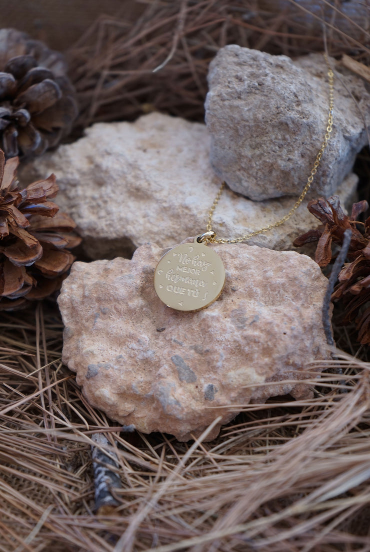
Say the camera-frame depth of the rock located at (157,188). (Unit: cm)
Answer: Approx. 23.3cm
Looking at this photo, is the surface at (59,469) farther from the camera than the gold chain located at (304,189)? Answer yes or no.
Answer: No
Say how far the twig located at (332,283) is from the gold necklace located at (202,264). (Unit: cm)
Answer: Approx. 4.0cm
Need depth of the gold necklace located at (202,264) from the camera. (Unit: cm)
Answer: Approx. 20.6cm
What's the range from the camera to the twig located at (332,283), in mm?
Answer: Approx. 189mm
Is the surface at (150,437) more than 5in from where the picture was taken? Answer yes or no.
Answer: Yes
